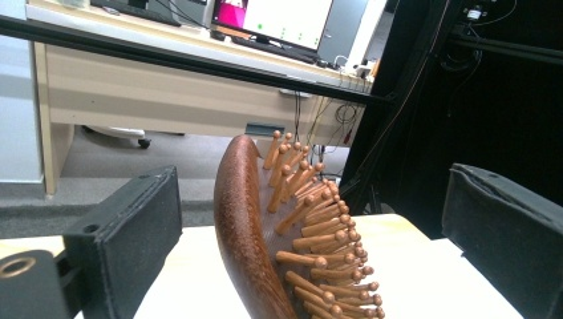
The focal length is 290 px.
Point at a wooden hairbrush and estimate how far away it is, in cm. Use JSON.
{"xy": [311, 275], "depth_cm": 7.2}
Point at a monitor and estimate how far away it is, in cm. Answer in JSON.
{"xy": [286, 21], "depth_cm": 153.1}
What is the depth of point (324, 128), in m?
1.592
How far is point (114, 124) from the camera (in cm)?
116.5
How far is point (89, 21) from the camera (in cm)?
91.8
